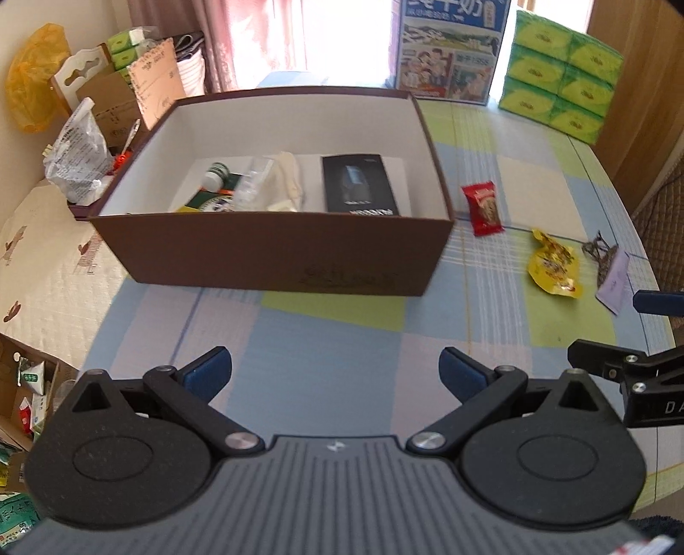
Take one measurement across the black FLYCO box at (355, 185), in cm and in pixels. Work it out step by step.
True size ≈ 7.6 cm
Edge pixels: (325, 188), (389, 183)
Size in the image = √((389 - 325)² + (188 - 183)²) = 64 px
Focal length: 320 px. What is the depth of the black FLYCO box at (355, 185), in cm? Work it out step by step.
Distance from the camera = focal length · true size / size in the image = 320 · 7.6 / 64 = 38.0 cm
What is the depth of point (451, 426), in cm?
6.4
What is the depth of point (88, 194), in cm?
77.0
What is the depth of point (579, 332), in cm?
28.9
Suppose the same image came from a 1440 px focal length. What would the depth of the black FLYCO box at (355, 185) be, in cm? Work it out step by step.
Distance from the camera = focal length · true size / size in the image = 1440 · 7.6 / 64 = 171.0 cm
